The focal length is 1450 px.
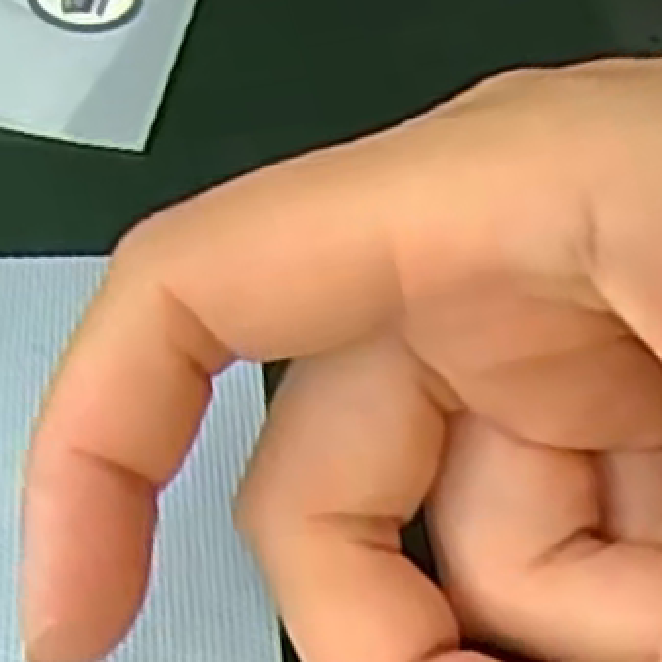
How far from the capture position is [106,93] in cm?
24.8

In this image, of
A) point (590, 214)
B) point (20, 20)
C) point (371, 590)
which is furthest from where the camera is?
point (20, 20)

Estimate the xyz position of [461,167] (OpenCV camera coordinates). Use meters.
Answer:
(0.013, -0.017, 0.148)

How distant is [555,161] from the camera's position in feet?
0.478

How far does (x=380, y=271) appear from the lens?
0.493 ft

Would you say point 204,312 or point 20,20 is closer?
point 204,312

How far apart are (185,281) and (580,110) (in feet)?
0.146

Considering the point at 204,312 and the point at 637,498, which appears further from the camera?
the point at 637,498

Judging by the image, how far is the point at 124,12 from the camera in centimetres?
26.5

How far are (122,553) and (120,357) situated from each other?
0.83 inches

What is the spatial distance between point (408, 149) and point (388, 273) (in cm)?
1.3

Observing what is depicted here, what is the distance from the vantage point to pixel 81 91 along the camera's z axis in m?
0.249

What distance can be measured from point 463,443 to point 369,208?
39mm

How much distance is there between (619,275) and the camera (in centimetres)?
14.6

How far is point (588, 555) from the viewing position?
17.3 centimetres

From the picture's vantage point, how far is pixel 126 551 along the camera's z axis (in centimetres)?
15.4

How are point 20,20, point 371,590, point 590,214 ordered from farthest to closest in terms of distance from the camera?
point 20,20
point 371,590
point 590,214

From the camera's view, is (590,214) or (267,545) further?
(267,545)

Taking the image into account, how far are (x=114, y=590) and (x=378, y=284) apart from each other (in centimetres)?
4.3

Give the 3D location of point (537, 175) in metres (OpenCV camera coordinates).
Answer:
(0.021, -0.016, 0.146)

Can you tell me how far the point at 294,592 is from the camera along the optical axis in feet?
0.548

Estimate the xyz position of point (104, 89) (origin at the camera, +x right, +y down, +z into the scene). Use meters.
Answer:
(-0.039, -0.042, 0.249)
